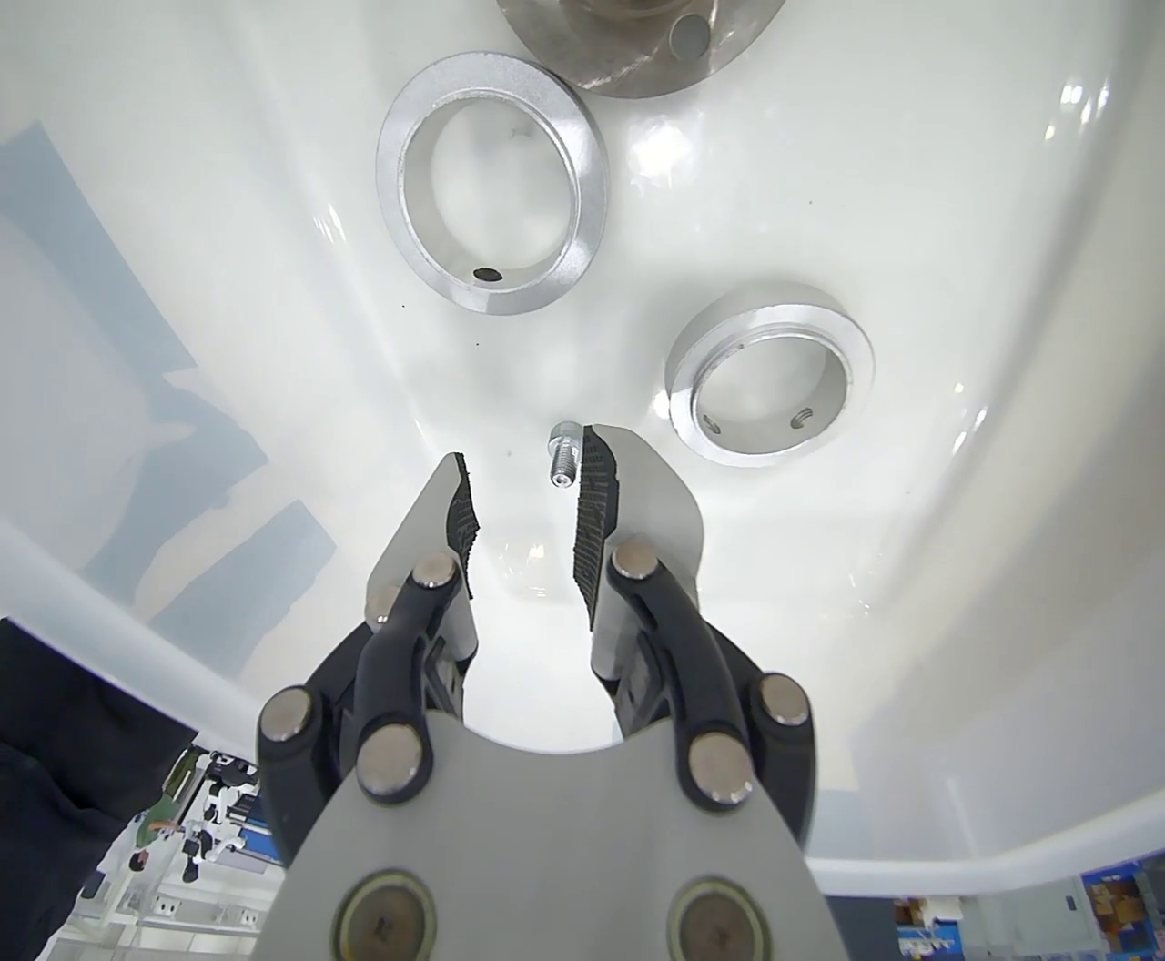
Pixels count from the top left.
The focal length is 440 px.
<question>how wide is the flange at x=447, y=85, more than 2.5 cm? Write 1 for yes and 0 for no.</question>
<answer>1</answer>
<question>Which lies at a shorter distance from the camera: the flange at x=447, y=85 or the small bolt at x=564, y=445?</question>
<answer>The flange</answer>
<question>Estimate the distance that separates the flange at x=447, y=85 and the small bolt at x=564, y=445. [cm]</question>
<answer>9.0 cm</answer>
